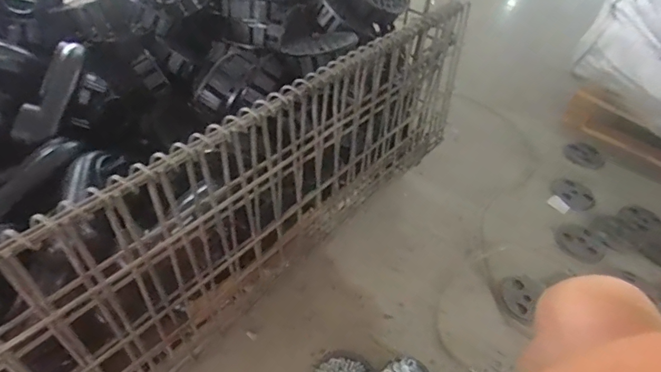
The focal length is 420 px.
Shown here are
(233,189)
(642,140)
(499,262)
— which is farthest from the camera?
(642,140)

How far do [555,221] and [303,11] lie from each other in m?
0.861

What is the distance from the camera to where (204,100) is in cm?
68.5

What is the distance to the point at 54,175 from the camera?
555mm

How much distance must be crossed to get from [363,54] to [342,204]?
364 millimetres

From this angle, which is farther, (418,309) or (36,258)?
(418,309)

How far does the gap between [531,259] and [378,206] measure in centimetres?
40.8

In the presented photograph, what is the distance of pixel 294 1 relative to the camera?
808 mm

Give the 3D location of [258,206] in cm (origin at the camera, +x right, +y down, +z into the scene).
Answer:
(-11.4, 3.2, 66.2)

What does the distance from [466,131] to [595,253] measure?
57.0 centimetres

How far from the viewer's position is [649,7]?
3.700 ft

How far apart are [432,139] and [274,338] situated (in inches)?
23.16

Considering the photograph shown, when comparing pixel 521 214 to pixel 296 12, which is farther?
pixel 521 214

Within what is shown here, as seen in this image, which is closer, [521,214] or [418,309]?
[418,309]

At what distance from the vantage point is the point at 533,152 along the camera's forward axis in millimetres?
1346

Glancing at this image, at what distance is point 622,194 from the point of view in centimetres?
123.8

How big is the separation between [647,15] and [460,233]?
784mm

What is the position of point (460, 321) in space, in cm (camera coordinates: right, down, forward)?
(29.0, 30.2, 93.5)

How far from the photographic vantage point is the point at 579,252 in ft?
3.542

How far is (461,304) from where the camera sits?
96.5 cm

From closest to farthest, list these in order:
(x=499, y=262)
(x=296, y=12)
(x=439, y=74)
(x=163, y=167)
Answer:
1. (x=163, y=167)
2. (x=296, y=12)
3. (x=439, y=74)
4. (x=499, y=262)

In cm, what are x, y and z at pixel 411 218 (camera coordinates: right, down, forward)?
(21.5, 8.7, 111.7)

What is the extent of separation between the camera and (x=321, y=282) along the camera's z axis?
3.121ft
